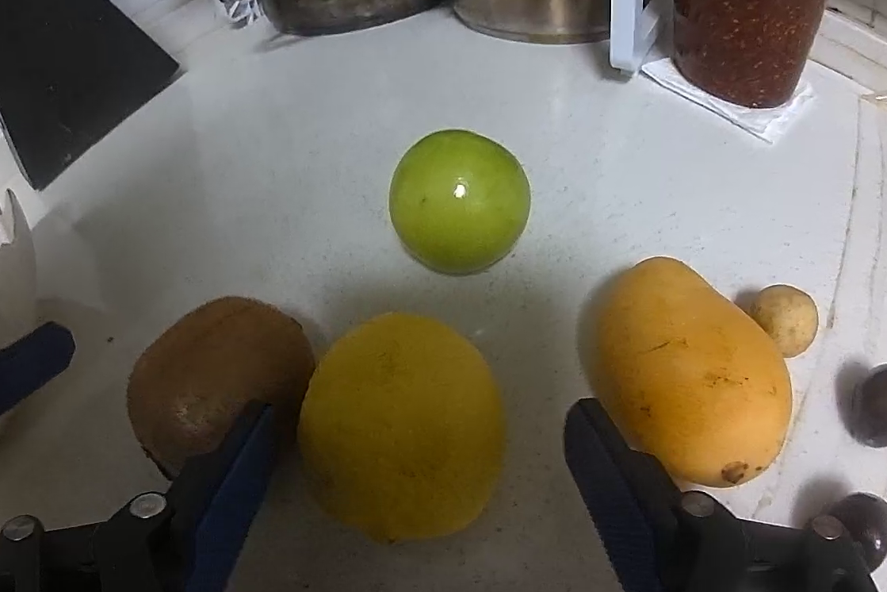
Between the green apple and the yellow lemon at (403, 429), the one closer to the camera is the yellow lemon.
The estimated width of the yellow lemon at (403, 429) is 5 centimeters.
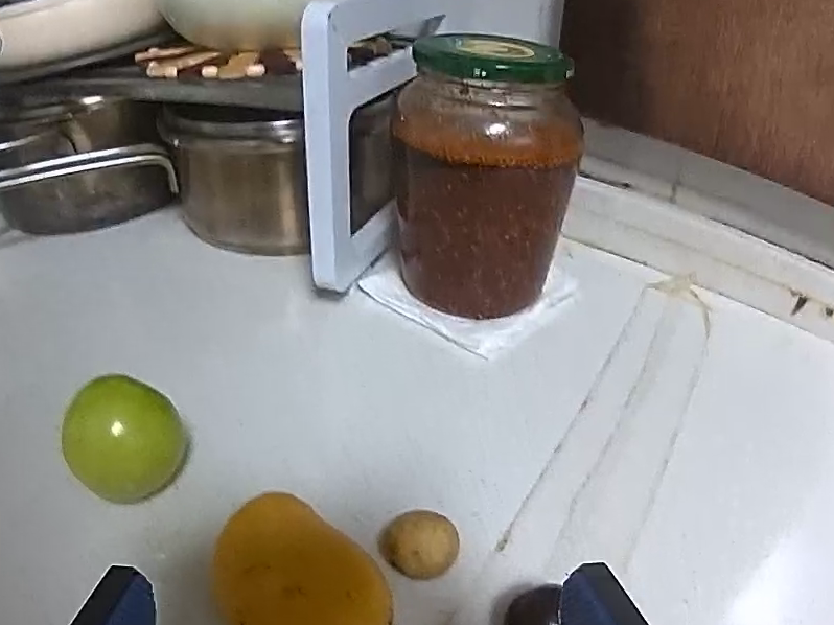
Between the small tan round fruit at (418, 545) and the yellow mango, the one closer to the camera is the yellow mango.
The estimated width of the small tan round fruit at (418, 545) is 3 centimeters.
